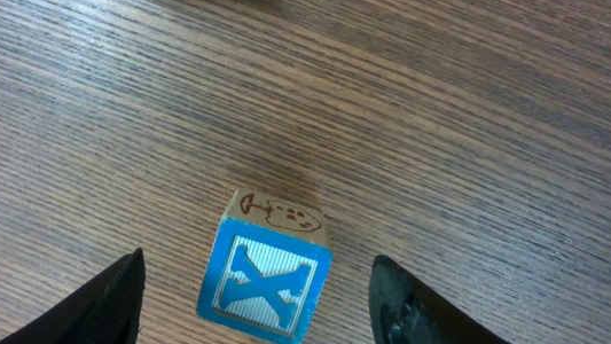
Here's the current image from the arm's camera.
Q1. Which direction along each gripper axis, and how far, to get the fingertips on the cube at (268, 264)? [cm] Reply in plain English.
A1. Getting the fingertips onto the cube at (268, 264) requires moving 0.3 centimetres to the right, 0.9 centimetres up and 0.6 centimetres back.

